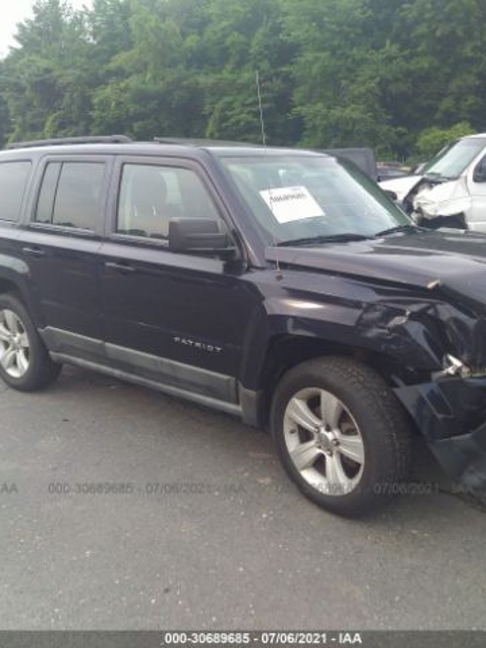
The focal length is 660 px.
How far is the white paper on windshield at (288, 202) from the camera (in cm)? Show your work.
Edge pixels: (259, 191), (325, 214)
True size ≈ 40.5 cm
Size in pixels = √((325 - 259)² + (214 - 191)²) = 70 px
Distance = focal length × true size / size in pixels = 660 × 40.5 / 70 = 381.9 cm
